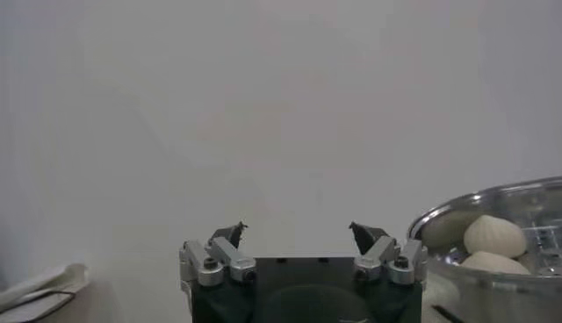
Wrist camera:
Input: Length of the straight line joining the point at 321,41 and the steamer @ 500,237?
(A) 46in
(B) 19in
(C) 72in
(D) 30in
Output: (B) 19in
Input: Would you say the steamer @ 500,237 or the point at 388,78 is farther from the camera?
(A) the steamer @ 500,237
(B) the point at 388,78
Output: (B) the point at 388,78
Input: What's the distance to the point at 450,170 from the camera position?
(A) 25in
(B) 50in
Output: (A) 25in
Input: Estimate the camera's range to the point at 76,134.
(A) 25in
(B) 8in
(C) 15in
(D) 44in
Output: (A) 25in
